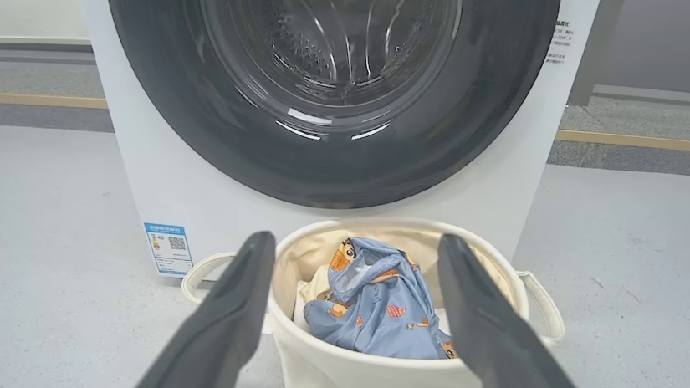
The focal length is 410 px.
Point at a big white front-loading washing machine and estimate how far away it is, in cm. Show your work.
Position in the image: (335, 56)
Edges: (105, 91), (569, 91)
Size in the image = 569 - 105 = 464 px
Real size ≈ 59.8 cm
Depth = focal length * real size / size in the image = 410 * 59.8 / 464 = 52.8 cm
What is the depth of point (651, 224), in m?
1.018
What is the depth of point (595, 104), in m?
1.369
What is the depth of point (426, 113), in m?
0.514
